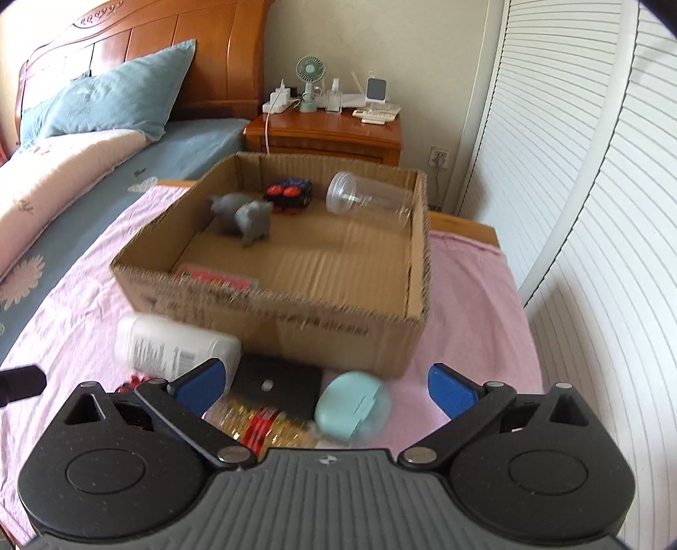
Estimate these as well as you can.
Operator: Work out which of the teal case at 353,404 and pixel 97,253 is closer to the camera.
Robot: teal case at 353,404
Operator: Need depth of pixel 260,351 from the camera. In mm, please. Digits only.
Robot: 242
Operator: Let me check the distance from the teal case at 353,404 to pixel 574,353. In mm, please. Digits only.
Robot: 415
Operator: Tell me the distance between the camera and pixel 144,422. In mm, please. Digits only.
Robot: 76
Operator: Distance of pixel 156,423 from the lens in mm? Digits only.
Robot: 70
Operator: What's the as-the-crow-flies distance from pixel 97,253 to pixel 221,254 in mm? Digits only.
Robot: 201
